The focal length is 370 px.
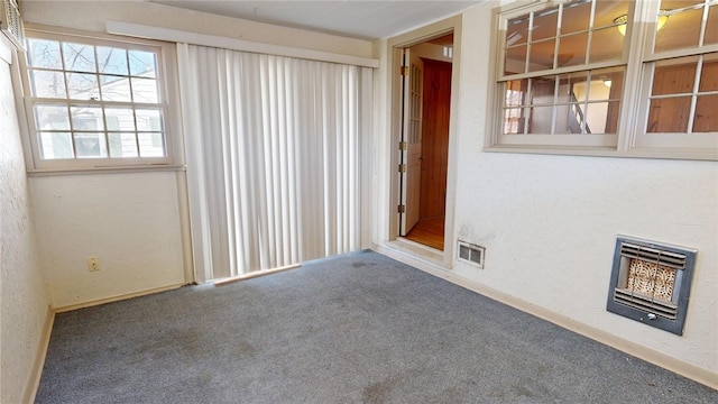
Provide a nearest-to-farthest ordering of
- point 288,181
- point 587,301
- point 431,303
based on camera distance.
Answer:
point 587,301 → point 431,303 → point 288,181

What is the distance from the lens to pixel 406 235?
433 cm

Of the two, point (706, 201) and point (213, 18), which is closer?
point (706, 201)

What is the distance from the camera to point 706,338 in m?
2.00

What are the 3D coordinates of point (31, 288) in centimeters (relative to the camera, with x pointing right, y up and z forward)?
(-201, -53, 225)

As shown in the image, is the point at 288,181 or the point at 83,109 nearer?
the point at 83,109

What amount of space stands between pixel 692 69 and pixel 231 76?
3.16 metres

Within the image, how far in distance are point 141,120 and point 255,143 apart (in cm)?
90

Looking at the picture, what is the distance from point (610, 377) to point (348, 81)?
10.6 feet

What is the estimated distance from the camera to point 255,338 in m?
2.42

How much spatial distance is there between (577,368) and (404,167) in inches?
100

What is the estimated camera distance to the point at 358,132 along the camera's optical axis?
398 centimetres

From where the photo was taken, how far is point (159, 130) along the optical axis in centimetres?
302

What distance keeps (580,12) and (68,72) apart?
3.59m

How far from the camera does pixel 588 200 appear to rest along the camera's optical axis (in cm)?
240

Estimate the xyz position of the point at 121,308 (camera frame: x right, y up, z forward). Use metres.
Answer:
(-1.84, -0.82, 2.84)

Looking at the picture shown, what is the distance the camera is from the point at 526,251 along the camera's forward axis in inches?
110

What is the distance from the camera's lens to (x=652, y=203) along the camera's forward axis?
213cm

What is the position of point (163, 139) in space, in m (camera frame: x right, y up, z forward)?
(-1.62, 0.52, 3.04)

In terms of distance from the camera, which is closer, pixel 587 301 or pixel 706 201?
pixel 706 201

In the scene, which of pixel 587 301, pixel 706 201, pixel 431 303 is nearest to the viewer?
pixel 706 201

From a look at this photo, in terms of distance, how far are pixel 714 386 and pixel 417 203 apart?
329cm

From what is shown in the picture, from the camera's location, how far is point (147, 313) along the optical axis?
9.02 feet
